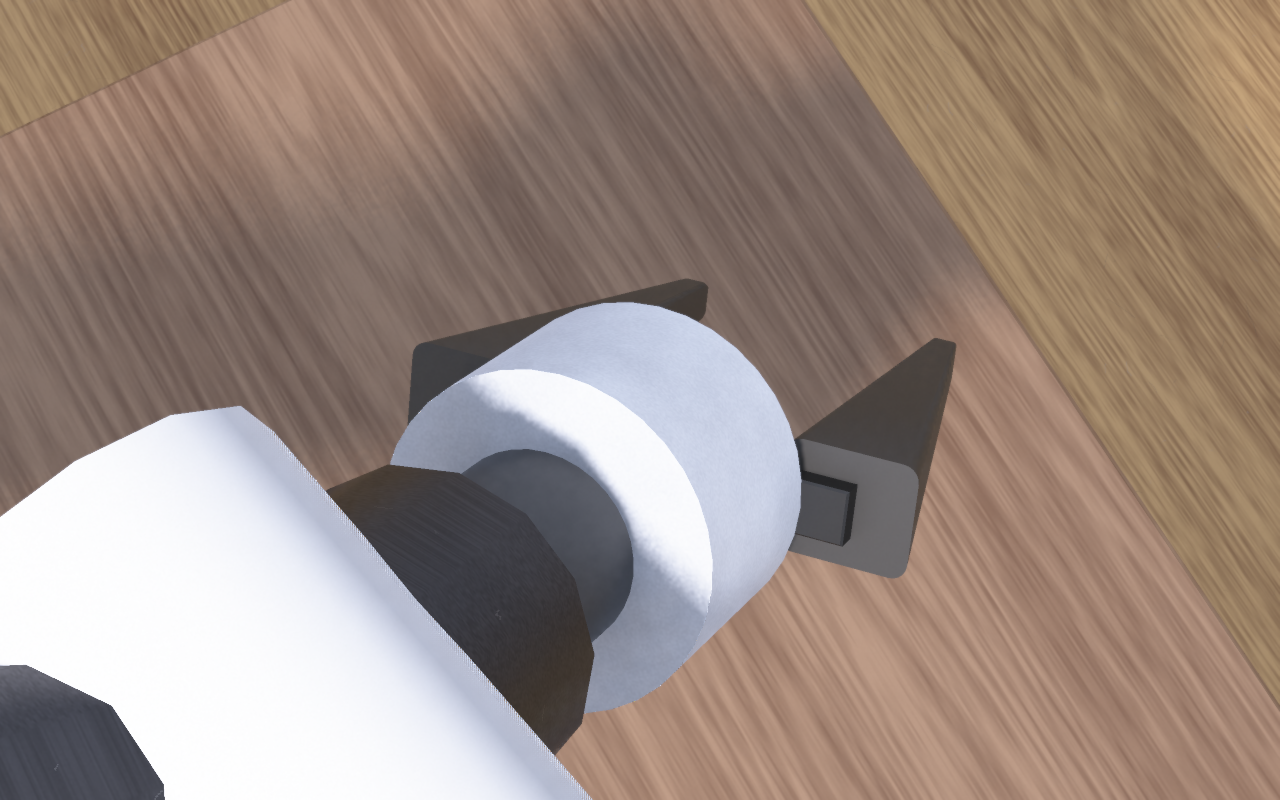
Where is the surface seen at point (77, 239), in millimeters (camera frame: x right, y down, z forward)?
(-188, -54, 954)

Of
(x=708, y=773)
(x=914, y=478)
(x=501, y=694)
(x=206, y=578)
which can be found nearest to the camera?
(x=206, y=578)

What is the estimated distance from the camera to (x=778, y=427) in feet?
1.978

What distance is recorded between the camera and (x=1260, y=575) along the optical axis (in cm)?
177.5

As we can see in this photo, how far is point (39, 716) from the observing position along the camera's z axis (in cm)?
43.8

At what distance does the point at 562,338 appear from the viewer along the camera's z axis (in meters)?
0.592

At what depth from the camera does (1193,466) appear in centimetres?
180.3

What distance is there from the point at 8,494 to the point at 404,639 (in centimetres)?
48.4

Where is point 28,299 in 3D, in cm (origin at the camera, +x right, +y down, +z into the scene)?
(-20.3, -3.3, 94.5)

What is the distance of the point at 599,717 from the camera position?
892mm

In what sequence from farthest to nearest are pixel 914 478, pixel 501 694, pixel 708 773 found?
pixel 708 773 > pixel 914 478 > pixel 501 694

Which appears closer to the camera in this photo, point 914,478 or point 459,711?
point 459,711

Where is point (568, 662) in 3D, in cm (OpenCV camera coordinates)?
(-1.3, 4.8, 52.0)

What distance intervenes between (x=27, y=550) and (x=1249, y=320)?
58.09 inches

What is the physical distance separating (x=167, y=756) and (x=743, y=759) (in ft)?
1.520

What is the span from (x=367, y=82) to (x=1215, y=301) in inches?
38.86

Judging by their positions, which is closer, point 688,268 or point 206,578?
point 206,578

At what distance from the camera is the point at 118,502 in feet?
1.496

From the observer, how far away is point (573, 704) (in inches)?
20.72

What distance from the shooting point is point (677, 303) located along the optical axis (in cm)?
71.1

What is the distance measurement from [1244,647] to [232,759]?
4.562 feet

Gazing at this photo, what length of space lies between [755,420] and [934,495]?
0.335m

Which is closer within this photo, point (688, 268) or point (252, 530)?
point (252, 530)
